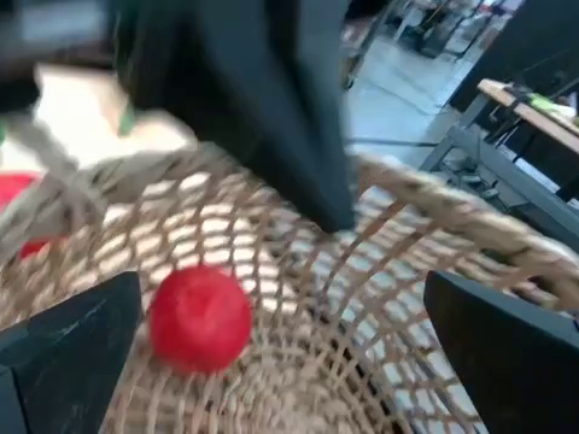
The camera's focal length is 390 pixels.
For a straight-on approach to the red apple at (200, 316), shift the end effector 4.0 cm to the left and 10.0 cm down.
